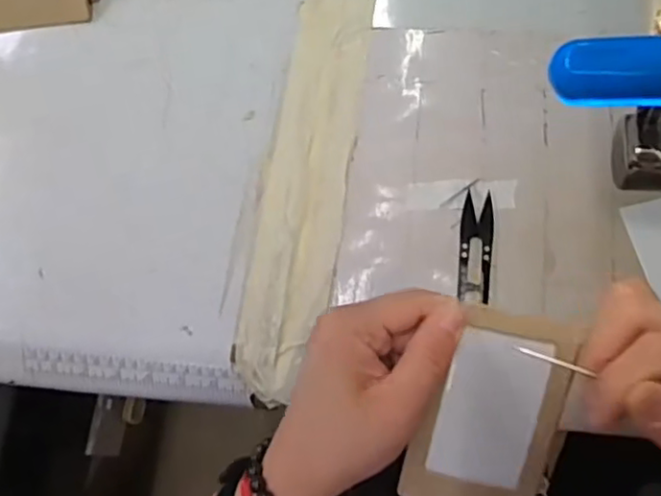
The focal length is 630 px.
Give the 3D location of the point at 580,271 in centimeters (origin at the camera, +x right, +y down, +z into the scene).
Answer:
(19.1, 1.8, 47.4)

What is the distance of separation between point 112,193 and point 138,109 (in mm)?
77

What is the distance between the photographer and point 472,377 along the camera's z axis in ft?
1.056

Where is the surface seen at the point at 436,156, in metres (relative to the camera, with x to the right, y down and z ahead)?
(0.087, -0.074, 0.508)

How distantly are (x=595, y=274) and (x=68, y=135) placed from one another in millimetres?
437

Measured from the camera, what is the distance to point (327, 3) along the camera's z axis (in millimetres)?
557

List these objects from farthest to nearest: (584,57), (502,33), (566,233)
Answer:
(502,33)
(566,233)
(584,57)

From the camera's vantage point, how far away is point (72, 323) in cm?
50.3

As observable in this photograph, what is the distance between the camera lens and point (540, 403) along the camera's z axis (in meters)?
0.319

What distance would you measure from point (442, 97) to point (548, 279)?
6.78 inches

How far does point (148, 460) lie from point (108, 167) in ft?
2.717

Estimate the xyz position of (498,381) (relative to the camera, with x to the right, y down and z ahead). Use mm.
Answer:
(85, 67, 320)

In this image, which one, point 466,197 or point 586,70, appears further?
point 466,197

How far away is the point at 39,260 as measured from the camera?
20.26 inches

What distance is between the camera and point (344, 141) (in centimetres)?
52.1

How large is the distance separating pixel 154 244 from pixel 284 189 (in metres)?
0.110

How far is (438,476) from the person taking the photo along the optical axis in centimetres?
33.4

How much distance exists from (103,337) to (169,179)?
0.132 meters

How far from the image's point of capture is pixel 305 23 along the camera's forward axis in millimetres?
555

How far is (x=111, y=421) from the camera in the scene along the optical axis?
84.2cm

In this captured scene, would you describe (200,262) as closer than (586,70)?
No

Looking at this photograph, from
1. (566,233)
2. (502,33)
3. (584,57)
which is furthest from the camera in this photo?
(502,33)

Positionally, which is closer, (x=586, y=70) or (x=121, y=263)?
(x=586, y=70)
